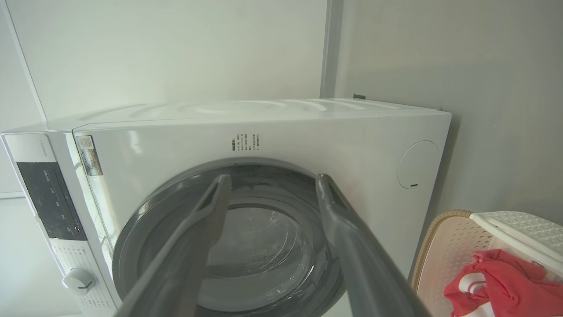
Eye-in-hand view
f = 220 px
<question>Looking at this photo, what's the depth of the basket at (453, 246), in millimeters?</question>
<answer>351 mm</answer>
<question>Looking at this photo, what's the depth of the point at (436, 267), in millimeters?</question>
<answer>370 mm</answer>
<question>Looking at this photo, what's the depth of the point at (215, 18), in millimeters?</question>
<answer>730 mm</answer>
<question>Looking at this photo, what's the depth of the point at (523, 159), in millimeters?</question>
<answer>329 mm</answer>
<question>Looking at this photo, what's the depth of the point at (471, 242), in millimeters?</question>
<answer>343 mm</answer>
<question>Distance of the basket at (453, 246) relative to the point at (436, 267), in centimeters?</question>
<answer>5.1 cm</answer>
